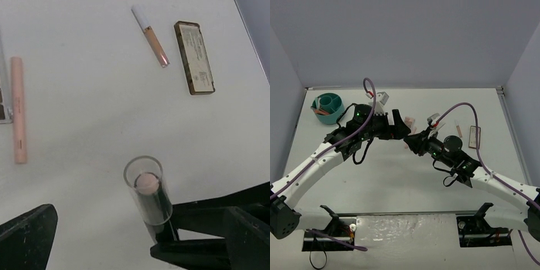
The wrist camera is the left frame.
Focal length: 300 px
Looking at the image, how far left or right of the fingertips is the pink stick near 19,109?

For the pink stick near 19,109: 151 mm to the left.

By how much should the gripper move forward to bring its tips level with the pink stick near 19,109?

Around 205 mm forward.

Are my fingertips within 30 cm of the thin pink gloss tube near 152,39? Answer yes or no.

No

